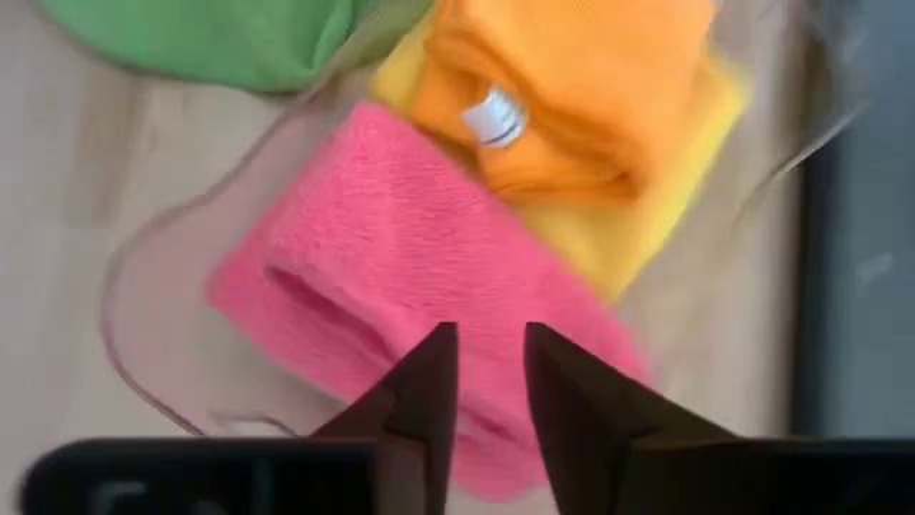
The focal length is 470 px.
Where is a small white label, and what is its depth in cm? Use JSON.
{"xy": [495, 118], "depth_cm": 16.9}
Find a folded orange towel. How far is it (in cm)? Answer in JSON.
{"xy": [574, 79], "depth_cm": 17.6}
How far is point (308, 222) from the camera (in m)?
0.151
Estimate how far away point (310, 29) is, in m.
0.227
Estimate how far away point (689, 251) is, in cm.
29.0
